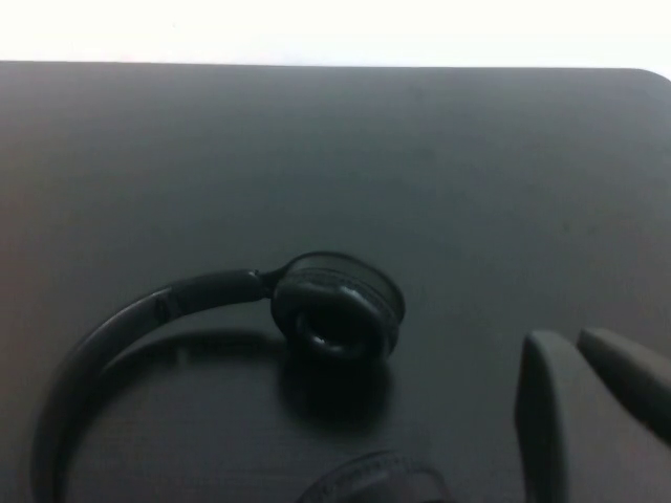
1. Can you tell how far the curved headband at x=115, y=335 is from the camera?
Around 13.3 in
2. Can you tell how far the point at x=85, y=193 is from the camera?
Around 17.9 in
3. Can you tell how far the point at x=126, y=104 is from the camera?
Around 21.6 in
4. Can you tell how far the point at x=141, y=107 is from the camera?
Around 21.5 in
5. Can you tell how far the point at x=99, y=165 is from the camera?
Around 18.9 in
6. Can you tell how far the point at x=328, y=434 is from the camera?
Around 12.2 in
